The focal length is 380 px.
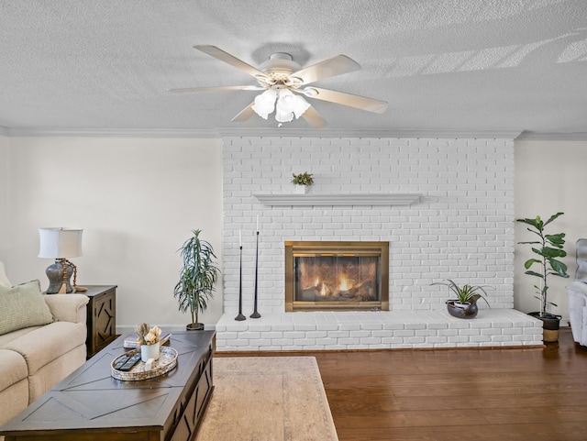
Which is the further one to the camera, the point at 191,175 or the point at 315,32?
the point at 191,175

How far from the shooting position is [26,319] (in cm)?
274

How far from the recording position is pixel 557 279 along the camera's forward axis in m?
4.37

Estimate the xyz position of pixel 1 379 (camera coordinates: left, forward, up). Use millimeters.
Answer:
(1612, 2105, -876)

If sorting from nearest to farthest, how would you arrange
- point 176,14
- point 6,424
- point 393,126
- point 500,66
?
point 6,424
point 176,14
point 500,66
point 393,126

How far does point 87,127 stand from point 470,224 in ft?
14.0

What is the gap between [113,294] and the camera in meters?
3.96

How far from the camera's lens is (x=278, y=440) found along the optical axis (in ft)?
7.06

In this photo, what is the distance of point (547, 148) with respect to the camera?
14.3ft

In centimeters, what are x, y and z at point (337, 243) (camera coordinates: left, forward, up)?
(-49, 424, -25)

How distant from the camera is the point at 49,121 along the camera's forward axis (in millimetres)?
3793

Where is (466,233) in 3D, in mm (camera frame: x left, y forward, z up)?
(-1924, 4246, -143)

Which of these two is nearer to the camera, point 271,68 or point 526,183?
point 271,68

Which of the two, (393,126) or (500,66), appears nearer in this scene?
(500,66)

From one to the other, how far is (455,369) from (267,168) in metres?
2.66

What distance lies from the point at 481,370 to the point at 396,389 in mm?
890

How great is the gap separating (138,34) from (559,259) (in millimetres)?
4727

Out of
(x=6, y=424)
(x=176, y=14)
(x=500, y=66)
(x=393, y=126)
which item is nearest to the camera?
(x=6, y=424)

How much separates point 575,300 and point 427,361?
1.70m

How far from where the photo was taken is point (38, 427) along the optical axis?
4.83 feet

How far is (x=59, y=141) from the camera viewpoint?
4.17m

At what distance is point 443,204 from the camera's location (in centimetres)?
425

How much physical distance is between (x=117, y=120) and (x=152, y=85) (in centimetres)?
120
